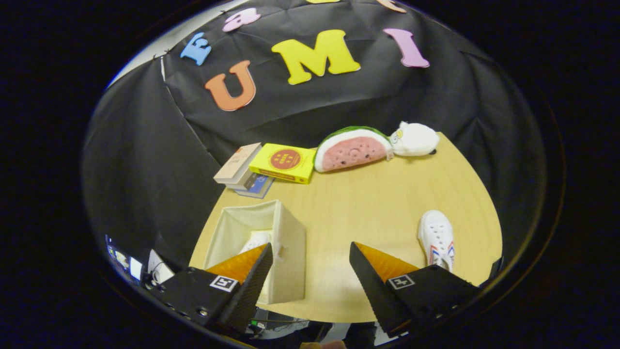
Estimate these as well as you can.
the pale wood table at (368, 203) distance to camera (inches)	18
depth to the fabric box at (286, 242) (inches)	12
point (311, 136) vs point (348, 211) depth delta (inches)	16
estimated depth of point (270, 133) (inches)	34
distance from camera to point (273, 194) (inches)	24
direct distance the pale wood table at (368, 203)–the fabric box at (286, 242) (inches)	11
